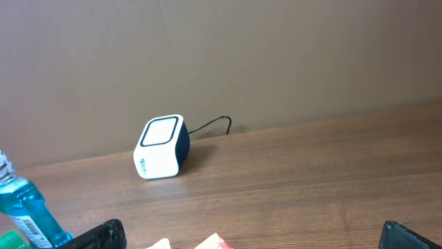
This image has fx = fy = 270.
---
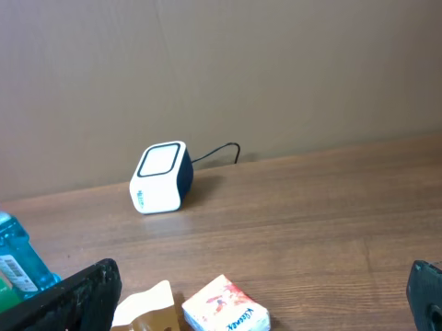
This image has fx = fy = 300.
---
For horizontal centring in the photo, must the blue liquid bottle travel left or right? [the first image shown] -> right
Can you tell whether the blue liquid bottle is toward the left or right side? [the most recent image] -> left
